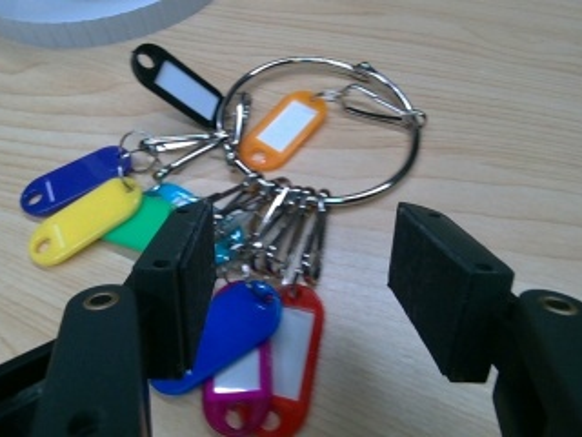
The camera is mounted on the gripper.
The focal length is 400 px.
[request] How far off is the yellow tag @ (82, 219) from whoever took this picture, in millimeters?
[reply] 147mm.
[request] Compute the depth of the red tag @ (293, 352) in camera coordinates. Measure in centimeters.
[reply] 12.4cm.
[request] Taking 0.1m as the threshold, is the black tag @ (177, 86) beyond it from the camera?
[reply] Yes.
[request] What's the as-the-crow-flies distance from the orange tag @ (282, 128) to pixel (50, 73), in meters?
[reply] 0.130m.
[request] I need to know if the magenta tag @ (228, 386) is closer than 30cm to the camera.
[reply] Yes.
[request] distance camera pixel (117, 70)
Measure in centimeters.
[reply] 20.1cm.
